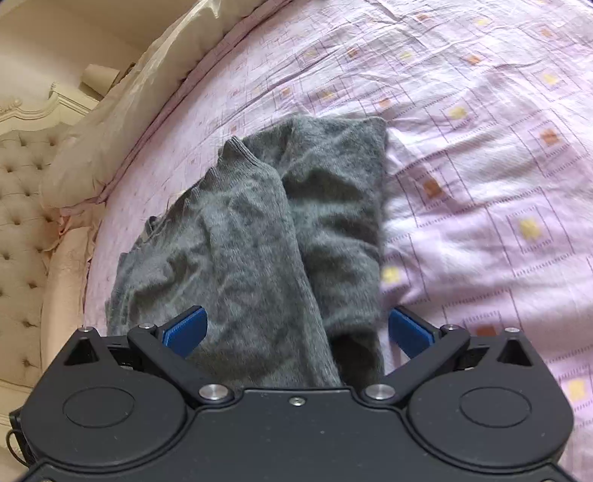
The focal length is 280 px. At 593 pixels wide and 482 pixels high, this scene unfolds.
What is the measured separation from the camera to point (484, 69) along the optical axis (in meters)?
0.139

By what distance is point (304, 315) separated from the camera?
0.504ft

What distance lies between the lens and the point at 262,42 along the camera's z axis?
0.388 metres

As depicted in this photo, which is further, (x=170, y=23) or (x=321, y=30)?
(x=170, y=23)

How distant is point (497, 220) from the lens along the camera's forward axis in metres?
0.119

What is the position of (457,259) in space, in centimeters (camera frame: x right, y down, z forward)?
(8.2, 0.9, 12.8)

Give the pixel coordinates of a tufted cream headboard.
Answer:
[15, 207]

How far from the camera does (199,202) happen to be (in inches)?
11.29

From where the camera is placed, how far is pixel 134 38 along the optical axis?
1605 mm

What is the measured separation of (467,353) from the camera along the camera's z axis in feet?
0.241

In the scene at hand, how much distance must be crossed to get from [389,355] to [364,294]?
0.037 m

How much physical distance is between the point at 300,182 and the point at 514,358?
6.55 inches

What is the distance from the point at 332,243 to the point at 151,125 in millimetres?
661

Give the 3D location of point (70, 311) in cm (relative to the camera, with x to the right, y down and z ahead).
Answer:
(-69.1, 21.2, 63.9)

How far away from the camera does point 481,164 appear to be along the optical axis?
13.1 centimetres

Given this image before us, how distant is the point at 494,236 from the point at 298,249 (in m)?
0.112

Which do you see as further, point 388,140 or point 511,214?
point 388,140

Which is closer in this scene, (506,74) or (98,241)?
(506,74)

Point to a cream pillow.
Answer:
(118, 109)
